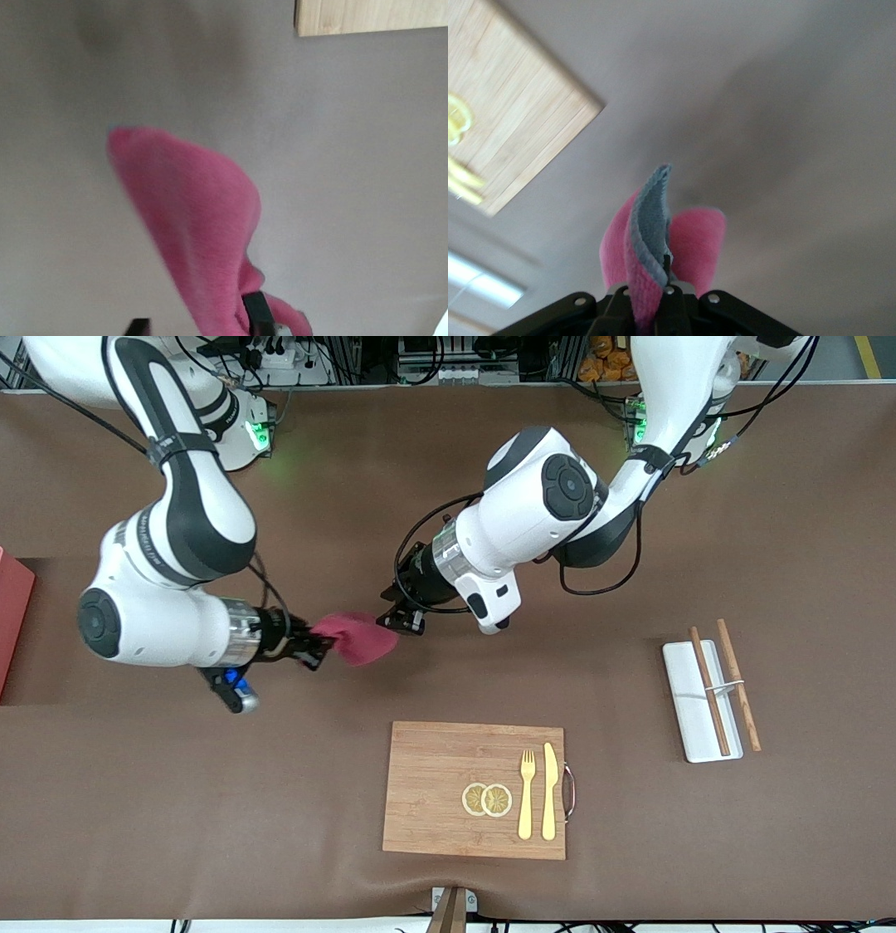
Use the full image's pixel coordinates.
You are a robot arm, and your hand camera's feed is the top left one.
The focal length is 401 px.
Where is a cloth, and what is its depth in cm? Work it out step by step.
Position in the image: (194, 226)
Edges: (166, 268), (258, 219)
Apparent size = √((258 - 166)² + (268 - 219)²) = 104 px
True size ≈ 5.7 cm
Distance = focal length × true size / apparent size = 401 × 5.7 / 104 = 22.0 cm
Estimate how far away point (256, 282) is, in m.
0.282
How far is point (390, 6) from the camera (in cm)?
36.9
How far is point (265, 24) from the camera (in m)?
0.378
